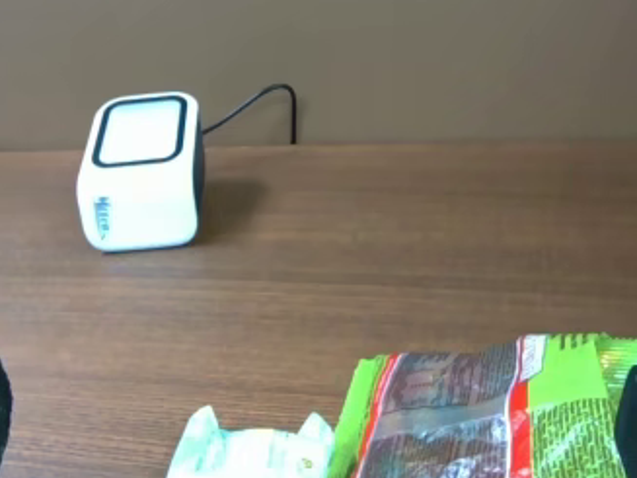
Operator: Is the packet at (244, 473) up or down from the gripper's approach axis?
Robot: down
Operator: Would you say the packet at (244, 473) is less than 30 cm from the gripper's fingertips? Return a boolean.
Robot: true
